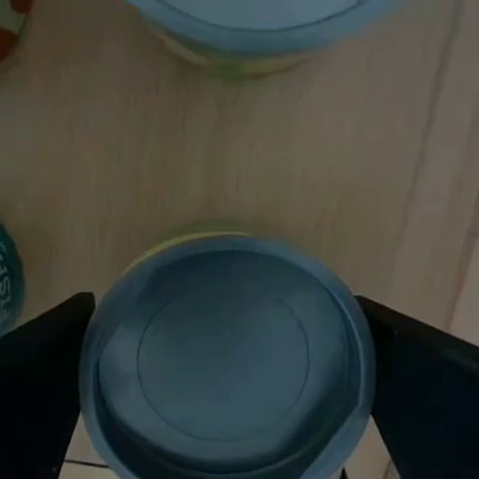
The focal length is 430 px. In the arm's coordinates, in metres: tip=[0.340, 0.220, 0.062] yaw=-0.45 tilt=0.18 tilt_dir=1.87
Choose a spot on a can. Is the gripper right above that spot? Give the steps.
Can: at (225, 353)
Where the gripper would land: (230, 318)
Offset right in the picture ≈ 0.000 m
Offset up in the picture ≈ -0.004 m
Picture right, in the arm's axes = (cos(yaw), sin(yaw)) = (cos(-0.45), sin(-0.45)) = (0.900, -0.435)
Picture up, in the arm's axes = (-sin(yaw), cos(yaw)) = (0.435, 0.900)
Move = offset right × picture right + offset up × picture up = 0.000 × (0.900, -0.435) + (-0.004) × (0.435, 0.900) = (-0.002, -0.004) m
Target = tip + move = (0.340, 0.220) + (-0.002, -0.004) = (0.338, 0.216) m
Distance to move = √((-0.002)² + (-0.004)²) = 0.004 m
Lined up (within 0.02 m)? 0.004 < 0.02, so yes
